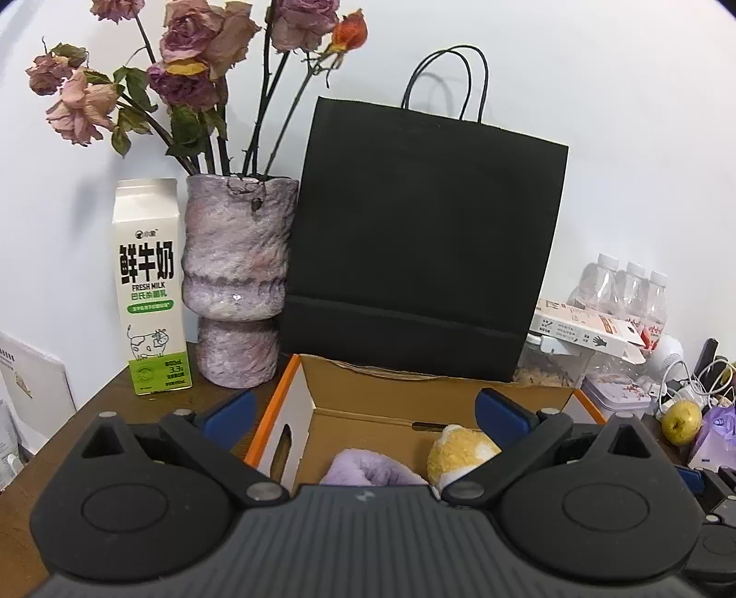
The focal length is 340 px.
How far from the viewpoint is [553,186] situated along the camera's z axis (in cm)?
27.7

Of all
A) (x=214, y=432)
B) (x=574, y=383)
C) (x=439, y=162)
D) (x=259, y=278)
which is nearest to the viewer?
(x=214, y=432)

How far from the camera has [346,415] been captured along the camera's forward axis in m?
0.358

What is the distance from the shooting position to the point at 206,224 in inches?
11.73

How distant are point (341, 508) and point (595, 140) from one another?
1.706 ft

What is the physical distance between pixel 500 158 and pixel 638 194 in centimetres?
30.5

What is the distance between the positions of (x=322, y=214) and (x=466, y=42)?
30.6 cm

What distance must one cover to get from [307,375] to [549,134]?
0.426m

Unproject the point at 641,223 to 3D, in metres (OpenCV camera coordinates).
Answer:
(0.422, -0.127, 0.391)

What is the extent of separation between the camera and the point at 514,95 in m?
0.352

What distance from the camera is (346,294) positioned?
13.15 inches

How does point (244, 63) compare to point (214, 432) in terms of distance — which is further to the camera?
point (244, 63)

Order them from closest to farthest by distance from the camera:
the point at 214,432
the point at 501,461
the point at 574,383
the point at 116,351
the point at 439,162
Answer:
the point at 501,461 → the point at 214,432 → the point at 439,162 → the point at 574,383 → the point at 116,351

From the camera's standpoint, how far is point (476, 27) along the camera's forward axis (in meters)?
0.321

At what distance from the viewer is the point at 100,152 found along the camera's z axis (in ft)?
1.273

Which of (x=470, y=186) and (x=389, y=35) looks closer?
(x=470, y=186)

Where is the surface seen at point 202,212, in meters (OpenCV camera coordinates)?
(-0.159, -0.091, 0.295)

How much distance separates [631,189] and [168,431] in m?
0.577

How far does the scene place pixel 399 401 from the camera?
351 millimetres

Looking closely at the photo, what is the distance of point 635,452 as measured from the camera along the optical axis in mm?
67

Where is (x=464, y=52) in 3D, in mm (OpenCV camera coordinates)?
(126, -325, 337)

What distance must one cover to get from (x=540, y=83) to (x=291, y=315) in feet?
1.421

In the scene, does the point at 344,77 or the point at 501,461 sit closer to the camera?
the point at 501,461
